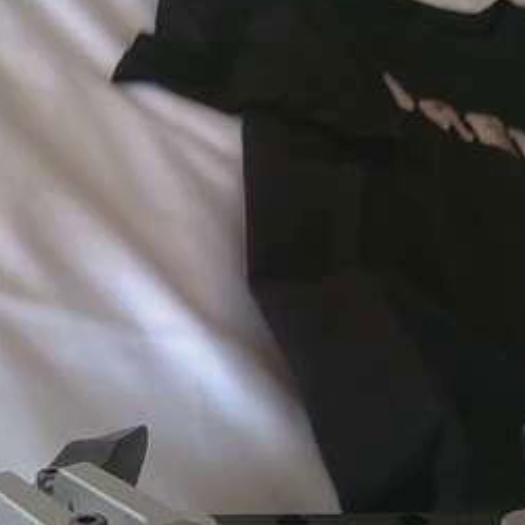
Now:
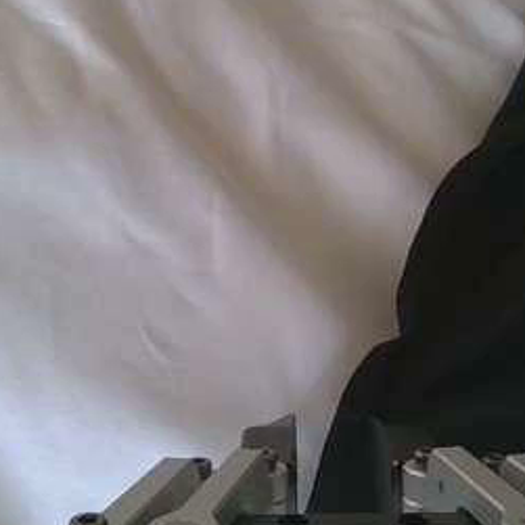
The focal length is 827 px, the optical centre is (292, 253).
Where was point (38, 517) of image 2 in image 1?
out of view
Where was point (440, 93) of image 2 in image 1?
[36, 399]
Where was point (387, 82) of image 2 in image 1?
out of view
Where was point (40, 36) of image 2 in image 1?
out of view
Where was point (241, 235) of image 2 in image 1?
out of view
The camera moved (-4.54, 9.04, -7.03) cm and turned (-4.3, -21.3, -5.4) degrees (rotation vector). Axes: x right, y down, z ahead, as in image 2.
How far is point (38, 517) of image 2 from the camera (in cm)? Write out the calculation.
In image 1: out of view, so can't triangulate
Depth ~ 20.0 cm
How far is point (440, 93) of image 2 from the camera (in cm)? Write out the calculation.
In image 1: (36, 399)
Lens distortion: small
With the camera's turn undone = (36, 399) rotated by (4.3, 21.3, 5.4) degrees = (343, 321)
Shift in y = 321 - 93 = 228 px
Pixels from centre = 321 - 253 = 68 px
Depth = (focal length * move down - pixels from centre * move ahead) / shift = (827 * 9.04 - 68 * (-7.03)) / 228 = (7476.08 - (-478.04)) / 228 = 7954.12 / 228 = 34.9 cm
